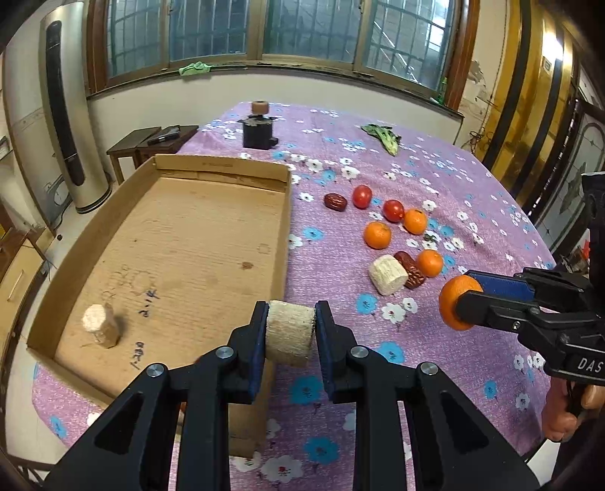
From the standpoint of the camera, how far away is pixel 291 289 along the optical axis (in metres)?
0.212

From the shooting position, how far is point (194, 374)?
6.5 cm

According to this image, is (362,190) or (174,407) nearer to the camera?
(174,407)

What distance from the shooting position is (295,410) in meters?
0.138

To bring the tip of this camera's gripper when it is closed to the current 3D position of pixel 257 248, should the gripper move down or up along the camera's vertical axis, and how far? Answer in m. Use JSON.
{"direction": "up", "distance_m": 0.034}

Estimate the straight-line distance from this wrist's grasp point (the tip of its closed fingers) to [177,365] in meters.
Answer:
0.100

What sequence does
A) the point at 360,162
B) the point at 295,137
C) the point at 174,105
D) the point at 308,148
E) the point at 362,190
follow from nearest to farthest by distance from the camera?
the point at 362,190 < the point at 360,162 < the point at 308,148 < the point at 295,137 < the point at 174,105

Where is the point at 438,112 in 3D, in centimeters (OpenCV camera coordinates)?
(96.2, -88.3, 110.1)

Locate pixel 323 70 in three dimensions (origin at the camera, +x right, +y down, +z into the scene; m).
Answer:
(0.192, -1.035, 1.061)

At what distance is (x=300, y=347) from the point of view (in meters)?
0.098

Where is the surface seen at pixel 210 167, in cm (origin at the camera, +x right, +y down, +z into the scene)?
(-11.0, -11.1, 29.4)

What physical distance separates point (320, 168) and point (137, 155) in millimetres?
1293

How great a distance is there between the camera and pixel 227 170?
297 millimetres

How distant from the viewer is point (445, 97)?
1.019 meters

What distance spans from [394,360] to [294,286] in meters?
0.114

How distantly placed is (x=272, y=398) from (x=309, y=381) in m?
0.031

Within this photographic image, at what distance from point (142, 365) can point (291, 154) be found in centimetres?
35.6

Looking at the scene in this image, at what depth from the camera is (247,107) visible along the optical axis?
0.624 meters

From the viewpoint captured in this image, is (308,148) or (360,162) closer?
(360,162)

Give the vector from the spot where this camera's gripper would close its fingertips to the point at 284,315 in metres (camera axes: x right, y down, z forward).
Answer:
(-0.003, -0.004, -0.027)

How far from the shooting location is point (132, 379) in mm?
126

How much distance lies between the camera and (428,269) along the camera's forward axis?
8.84 inches

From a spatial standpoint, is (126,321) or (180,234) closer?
(126,321)

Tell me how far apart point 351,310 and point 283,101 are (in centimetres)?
137.5

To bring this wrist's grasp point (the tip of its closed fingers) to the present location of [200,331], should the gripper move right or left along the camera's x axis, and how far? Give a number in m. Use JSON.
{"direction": "left", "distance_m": 0.071}

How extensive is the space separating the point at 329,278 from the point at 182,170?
250mm

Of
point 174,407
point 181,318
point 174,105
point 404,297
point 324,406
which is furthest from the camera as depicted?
point 174,105
